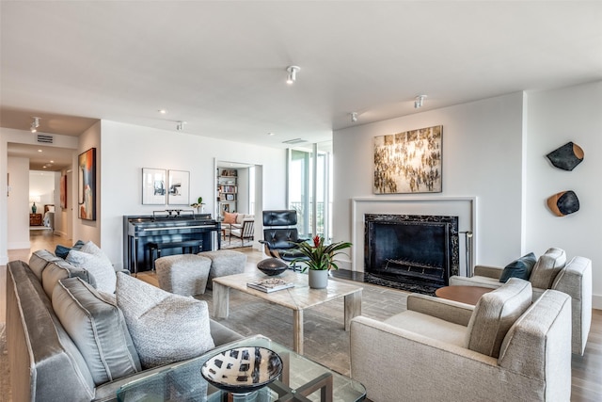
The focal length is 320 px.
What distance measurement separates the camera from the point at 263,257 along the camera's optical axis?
7.05m

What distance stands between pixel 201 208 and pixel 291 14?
4.90m

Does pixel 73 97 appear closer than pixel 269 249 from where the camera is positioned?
Yes

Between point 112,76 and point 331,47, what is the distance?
2.40 m

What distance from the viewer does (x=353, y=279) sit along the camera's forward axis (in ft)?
16.8

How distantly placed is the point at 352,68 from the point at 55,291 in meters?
2.98

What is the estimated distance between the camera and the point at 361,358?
180cm

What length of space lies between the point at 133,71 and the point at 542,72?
4.25 m

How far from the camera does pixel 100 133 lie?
5.39m

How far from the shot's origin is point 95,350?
3.79ft

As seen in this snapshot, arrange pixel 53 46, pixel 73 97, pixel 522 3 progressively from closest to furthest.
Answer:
pixel 522 3 → pixel 53 46 → pixel 73 97

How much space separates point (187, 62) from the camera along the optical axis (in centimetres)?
310

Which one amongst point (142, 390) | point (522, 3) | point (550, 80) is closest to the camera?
point (142, 390)

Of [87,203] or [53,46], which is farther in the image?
[87,203]

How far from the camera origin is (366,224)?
5.38 meters

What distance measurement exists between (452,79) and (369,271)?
3097 mm

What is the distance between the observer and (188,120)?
5.33m

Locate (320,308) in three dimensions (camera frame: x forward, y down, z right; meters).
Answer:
(3.64, 1.22, 0.22)

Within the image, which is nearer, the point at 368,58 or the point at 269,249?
the point at 368,58

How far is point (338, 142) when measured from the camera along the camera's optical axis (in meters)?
5.88

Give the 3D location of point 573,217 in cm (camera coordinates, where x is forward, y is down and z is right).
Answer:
(371, 19, 316)

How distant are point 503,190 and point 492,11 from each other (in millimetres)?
2452

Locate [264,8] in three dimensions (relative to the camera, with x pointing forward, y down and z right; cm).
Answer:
(223, -134, -25)
